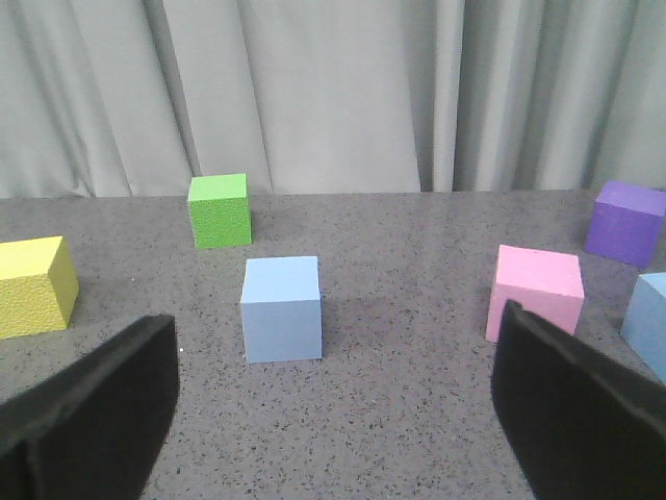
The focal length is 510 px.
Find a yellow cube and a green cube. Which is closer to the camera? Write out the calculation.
Yellow cube: at (37, 273), depth ≈ 41.7 cm
Green cube: at (219, 202), depth ≈ 53.2 cm
Comparison: 41.7 < 53.2
Closer to the camera: yellow cube
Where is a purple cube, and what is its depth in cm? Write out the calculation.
Pixel: (628, 218)
Edge pixels: (616, 260), (636, 186)
Span in the image = √((636 - 616)² + (260 - 186)²) = 77 px
Real span ≈ 8.0 cm
Depth = focal length · real span / span in the image = 510 · 8.0 / 77 = 53.0 cm
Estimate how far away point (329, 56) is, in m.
0.601
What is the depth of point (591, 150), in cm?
67.2
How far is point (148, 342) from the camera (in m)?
0.089
